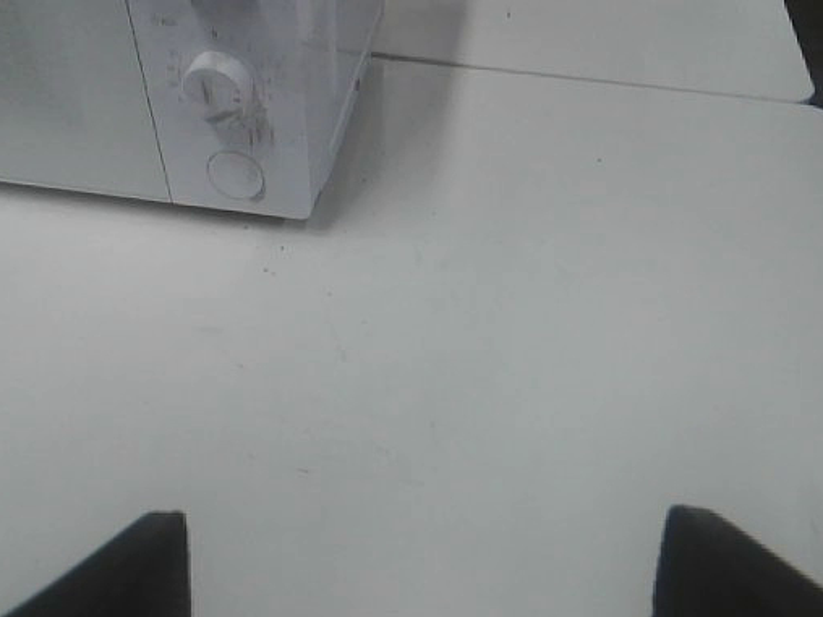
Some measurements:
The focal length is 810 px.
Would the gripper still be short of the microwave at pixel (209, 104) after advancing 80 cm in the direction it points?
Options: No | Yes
No
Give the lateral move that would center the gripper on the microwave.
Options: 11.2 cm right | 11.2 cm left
11.2 cm left
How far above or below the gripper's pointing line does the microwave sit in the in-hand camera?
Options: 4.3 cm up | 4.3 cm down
4.3 cm up
